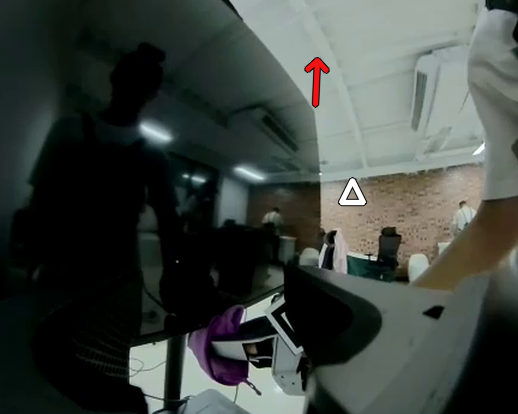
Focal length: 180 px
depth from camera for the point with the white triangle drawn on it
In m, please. 4.85 metres.
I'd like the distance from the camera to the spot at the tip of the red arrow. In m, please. 1.69 metres.
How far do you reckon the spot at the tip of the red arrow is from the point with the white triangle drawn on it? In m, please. 3.83 metres.
